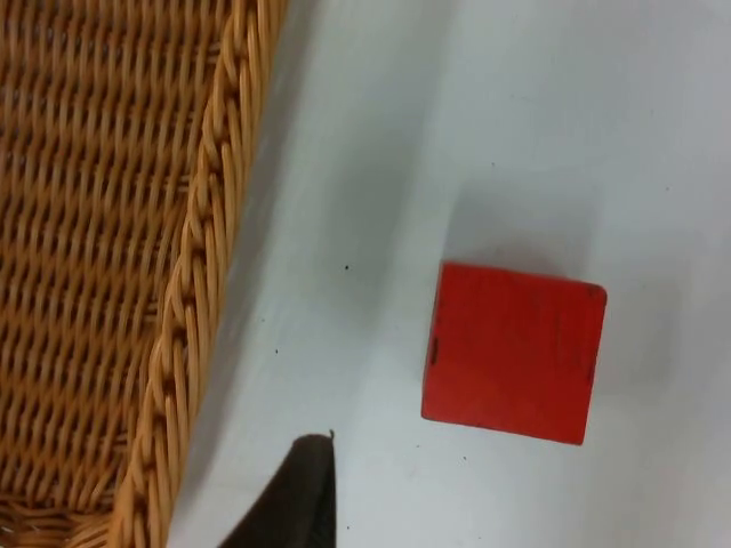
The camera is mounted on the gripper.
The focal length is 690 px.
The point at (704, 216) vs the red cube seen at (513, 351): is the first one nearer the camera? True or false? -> false
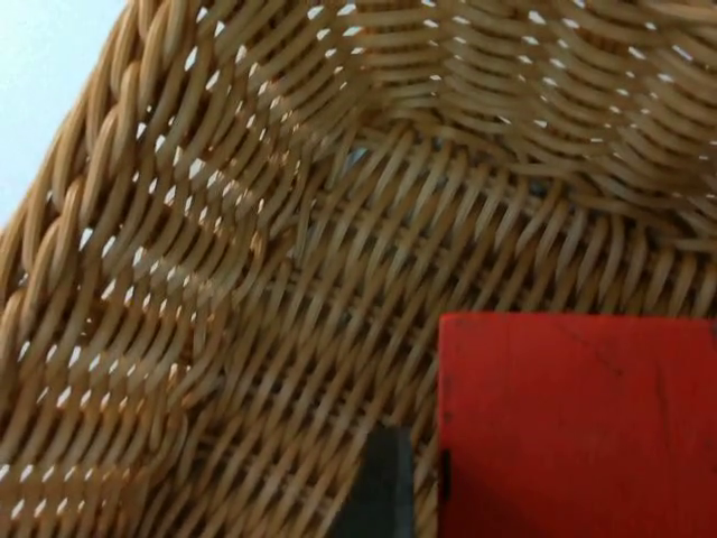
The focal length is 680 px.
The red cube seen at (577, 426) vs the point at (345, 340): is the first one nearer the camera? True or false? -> true
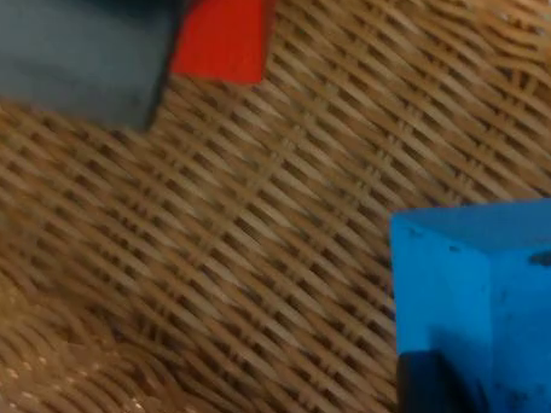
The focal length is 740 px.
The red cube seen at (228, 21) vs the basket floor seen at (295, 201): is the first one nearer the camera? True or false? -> true
